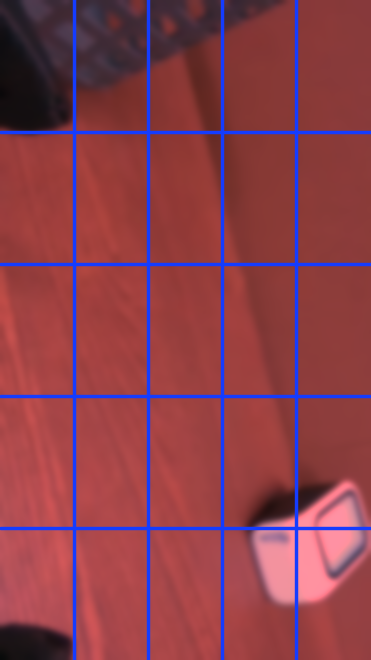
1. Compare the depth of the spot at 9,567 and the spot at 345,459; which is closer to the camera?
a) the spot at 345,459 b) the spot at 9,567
b
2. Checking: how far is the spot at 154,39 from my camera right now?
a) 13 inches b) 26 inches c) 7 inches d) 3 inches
a
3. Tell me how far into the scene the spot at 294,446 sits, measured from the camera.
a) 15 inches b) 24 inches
b
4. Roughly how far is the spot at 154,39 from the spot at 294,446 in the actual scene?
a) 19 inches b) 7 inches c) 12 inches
a
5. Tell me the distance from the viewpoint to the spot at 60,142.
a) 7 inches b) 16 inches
b
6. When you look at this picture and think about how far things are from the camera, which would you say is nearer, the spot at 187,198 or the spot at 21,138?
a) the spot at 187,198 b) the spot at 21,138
b
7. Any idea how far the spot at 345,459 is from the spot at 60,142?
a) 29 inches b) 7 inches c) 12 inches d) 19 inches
d
